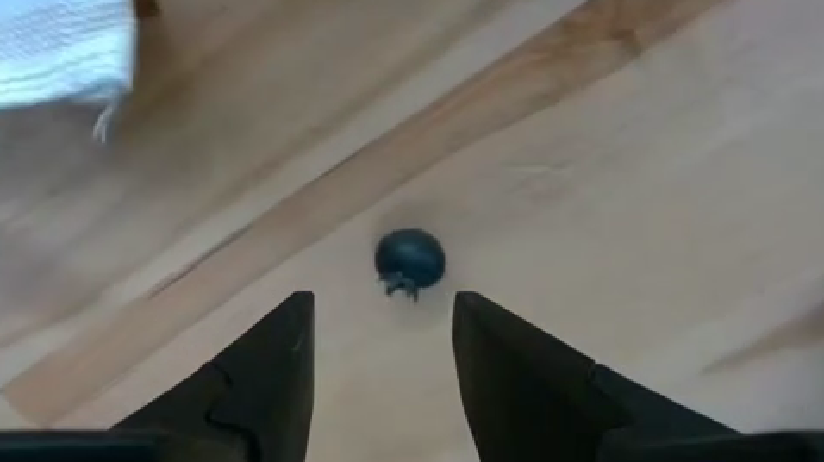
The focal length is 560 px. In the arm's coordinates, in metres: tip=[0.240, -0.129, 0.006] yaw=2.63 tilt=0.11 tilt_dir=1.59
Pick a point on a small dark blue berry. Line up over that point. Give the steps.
Small dark blue berry: at (411, 259)
Spot straight below the gripper: (385, 281)
Gap right in the picture ≈ 0.006 m
Gap up in the picture ≈ 0.006 m
Picture right, in the arm's axes = (cos(yaw), sin(yaw)) = (cos(2.63), sin(2.63)) = (-0.872, 0.490)
Picture up, in the arm's axes = (-sin(yaw), cos(yaw)) = (-0.490, -0.872)
Move = gap right * picture right + gap up * picture up = 0.006 * (-0.872, 0.490) + 0.006 * (-0.490, -0.872) = (-0.008, -0.002) m
Goal = tip + move = (0.240, -0.129) + (-0.008, -0.002) = (0.232, -0.131) m
Distance to move = sqrt((-0.008)^2 + (-0.002)^2) = 0.008 m
Lined up before moving (within 0.02 m)? 0.008 < 0.02, so yes
